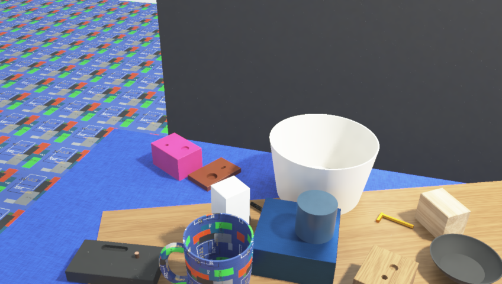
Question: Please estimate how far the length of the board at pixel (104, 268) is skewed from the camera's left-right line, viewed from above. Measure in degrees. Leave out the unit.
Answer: 7

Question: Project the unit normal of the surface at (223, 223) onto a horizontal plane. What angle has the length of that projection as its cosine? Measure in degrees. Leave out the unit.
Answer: 1

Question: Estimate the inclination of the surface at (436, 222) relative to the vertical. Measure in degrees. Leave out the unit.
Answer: 0

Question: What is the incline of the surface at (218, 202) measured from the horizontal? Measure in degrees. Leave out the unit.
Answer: 90

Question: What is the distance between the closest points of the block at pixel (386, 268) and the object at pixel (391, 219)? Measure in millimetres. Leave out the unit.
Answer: 87

